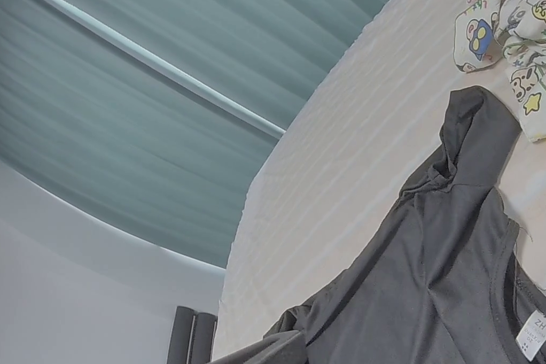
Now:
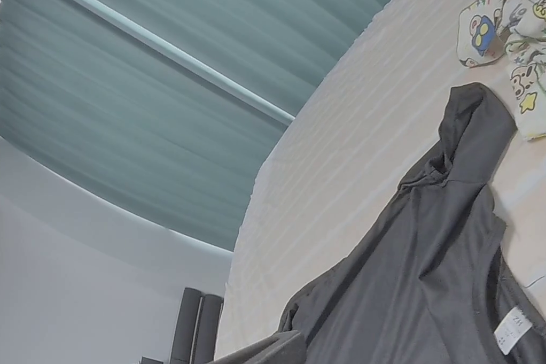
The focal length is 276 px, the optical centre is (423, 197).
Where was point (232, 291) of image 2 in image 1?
[225, 308]
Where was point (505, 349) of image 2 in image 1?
[529, 355]
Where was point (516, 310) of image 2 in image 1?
[537, 314]
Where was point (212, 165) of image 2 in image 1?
[203, 181]
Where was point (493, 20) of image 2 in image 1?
[491, 24]
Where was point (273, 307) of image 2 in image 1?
[269, 322]
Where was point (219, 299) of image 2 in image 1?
[213, 318]
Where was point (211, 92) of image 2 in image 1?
[200, 106]
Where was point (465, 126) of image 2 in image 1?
[467, 130]
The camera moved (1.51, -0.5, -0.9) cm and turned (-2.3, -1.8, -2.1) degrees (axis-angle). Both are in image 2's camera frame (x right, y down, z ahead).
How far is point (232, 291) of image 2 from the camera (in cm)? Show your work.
Same point in image 1: (225, 308)
Lens distortion: too large to triangulate
Estimated depth ≈ 87.7 cm
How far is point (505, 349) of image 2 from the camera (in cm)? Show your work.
Same point in image 1: (529, 355)
Lens distortion: too large to triangulate
Estimated depth ≈ 18.7 cm
